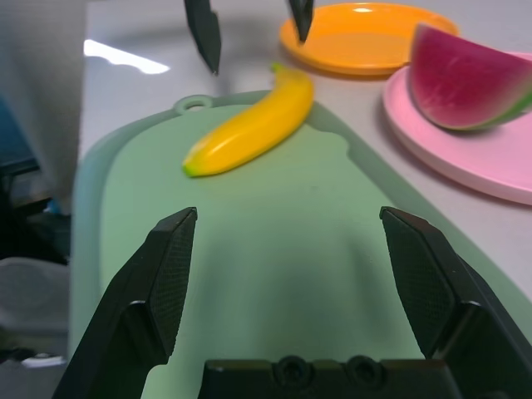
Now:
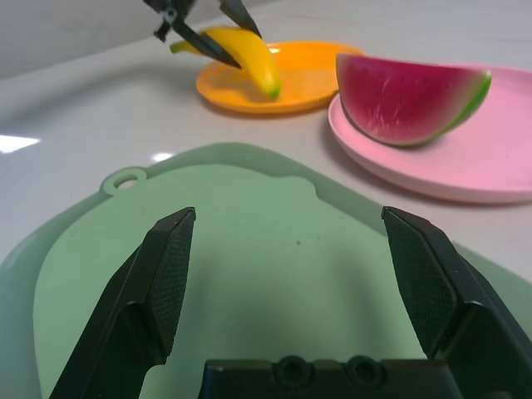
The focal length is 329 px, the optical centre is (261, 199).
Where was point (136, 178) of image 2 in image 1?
[204, 105]
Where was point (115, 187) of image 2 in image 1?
[185, 109]
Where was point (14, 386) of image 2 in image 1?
[85, 227]
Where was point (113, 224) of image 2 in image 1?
[175, 138]
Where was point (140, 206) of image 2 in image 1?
[199, 128]
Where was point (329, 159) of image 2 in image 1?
[375, 126]
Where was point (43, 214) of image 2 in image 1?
[127, 117]
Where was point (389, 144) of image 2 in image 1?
[439, 125]
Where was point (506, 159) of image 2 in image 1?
out of view
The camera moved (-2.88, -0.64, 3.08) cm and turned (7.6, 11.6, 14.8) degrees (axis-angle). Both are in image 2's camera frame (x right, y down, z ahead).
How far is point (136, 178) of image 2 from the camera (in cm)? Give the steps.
Match in image 1: (204, 105)
Lens distortion: small
With the camera's turn undone = (204, 105) rotated by (-7.6, -11.6, -14.8) degrees = (117, 173)
Disparity in x = 117 - 136 = -19 px
Pixels from centre = 117 - 261 = -144 px
Depth = (focal length * move right - pixels from centre * move ahead) / disparity = (329 * (-2.88) - (-144) * 3.08) / (-19) = (-947.52 - (-443.52)) / (-19) = -504 / (-19) = 26.5 cm
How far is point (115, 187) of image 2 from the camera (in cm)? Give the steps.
Match in image 1: (185, 109)
Lens distortion: small
With the camera's turn undone = (185, 109) rotated by (-7.6, -11.6, -14.8) degrees = (97, 181)
Disparity in x = 97 - 115 = -18 px
Pixels from centre = 97 - 261 = -164 px
Depth = (focal length * move right - pixels from centre * move ahead) / disparity = (329 * (-2.88) - (-164) * 3.08) / (-18) = (-947.52 - (-505.12)) / (-18) = -442.4 / (-18) = 24.6 cm
